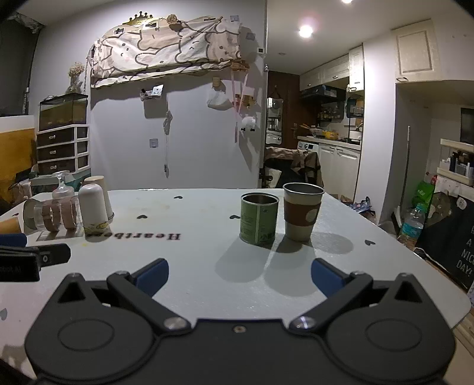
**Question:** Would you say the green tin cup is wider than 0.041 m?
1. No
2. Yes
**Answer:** 2

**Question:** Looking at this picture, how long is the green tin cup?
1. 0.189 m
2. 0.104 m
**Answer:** 2

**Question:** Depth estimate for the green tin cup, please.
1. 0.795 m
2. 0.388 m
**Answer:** 2

